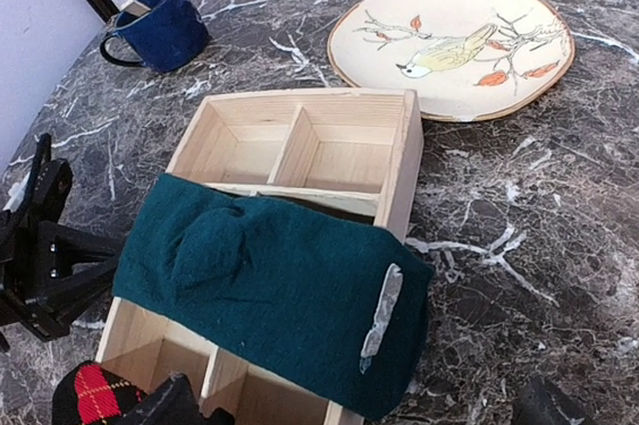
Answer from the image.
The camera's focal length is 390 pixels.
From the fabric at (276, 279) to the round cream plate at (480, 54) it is 241 mm.
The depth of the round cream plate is 270 mm.
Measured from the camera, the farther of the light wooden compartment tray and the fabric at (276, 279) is the light wooden compartment tray.
